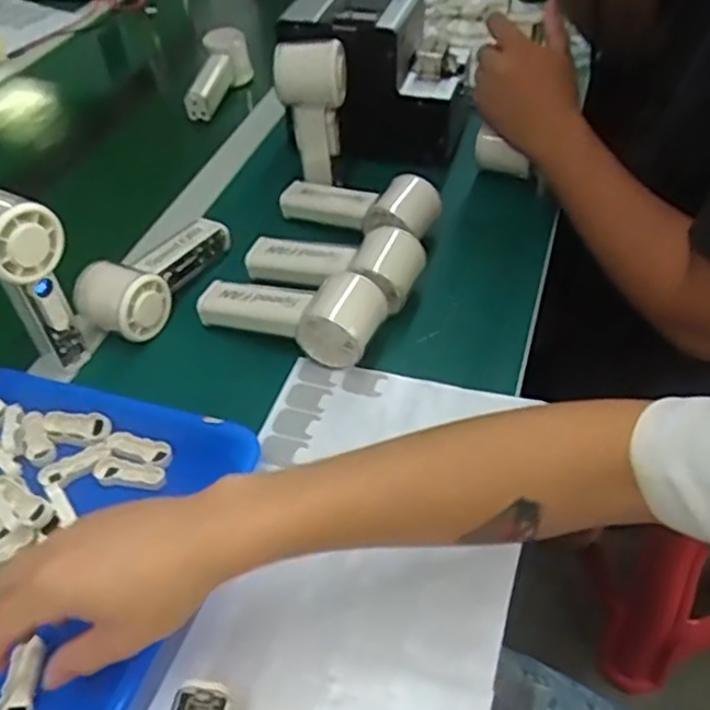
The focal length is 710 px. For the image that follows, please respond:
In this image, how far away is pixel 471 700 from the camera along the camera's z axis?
387 millimetres

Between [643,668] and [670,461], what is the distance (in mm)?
875

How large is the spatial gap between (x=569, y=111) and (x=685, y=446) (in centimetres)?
40.8

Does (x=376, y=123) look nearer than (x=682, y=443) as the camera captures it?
No

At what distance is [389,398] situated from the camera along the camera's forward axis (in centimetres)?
54.2

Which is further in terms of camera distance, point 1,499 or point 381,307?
point 381,307

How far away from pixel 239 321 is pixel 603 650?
2.620 ft

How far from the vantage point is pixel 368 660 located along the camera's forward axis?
0.407 meters

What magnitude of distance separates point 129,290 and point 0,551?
8.60 inches

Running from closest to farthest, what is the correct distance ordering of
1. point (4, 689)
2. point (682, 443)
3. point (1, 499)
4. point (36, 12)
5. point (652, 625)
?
1. point (682, 443)
2. point (4, 689)
3. point (1, 499)
4. point (652, 625)
5. point (36, 12)

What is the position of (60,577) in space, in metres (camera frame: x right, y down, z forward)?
(-0.141, 0.107, 0.341)

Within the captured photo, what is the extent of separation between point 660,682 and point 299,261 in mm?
860

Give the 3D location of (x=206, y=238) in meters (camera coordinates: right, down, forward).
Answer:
(-0.135, -0.106, 0.646)

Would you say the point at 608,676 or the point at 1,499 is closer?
the point at 1,499

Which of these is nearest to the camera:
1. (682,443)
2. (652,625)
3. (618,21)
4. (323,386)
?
(682,443)

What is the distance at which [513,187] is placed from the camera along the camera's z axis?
0.736 metres

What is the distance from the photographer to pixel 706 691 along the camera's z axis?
3.370 feet

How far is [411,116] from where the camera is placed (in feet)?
2.422

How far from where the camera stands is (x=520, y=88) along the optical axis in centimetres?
63.9

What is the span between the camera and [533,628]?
105.7 cm

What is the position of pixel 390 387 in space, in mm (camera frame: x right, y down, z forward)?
(27, 25, 549)

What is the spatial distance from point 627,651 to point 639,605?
0.089 m

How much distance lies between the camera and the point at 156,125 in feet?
5.004
